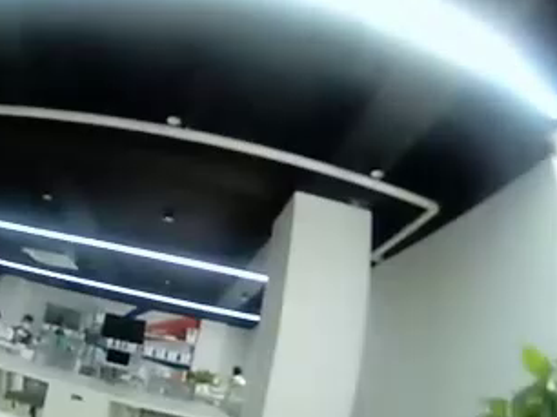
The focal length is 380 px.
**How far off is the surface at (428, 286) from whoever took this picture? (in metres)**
3.070 metres

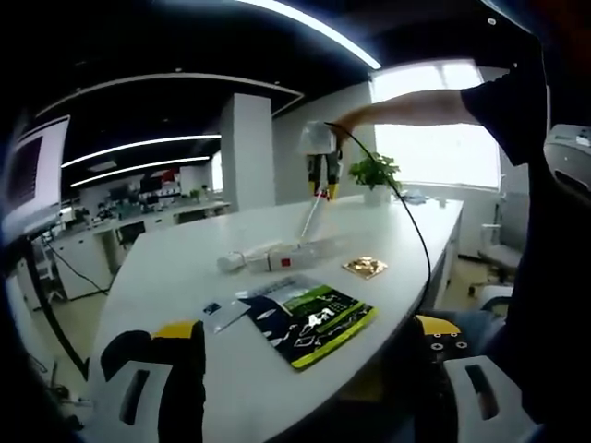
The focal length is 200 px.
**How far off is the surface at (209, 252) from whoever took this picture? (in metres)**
0.463 metres

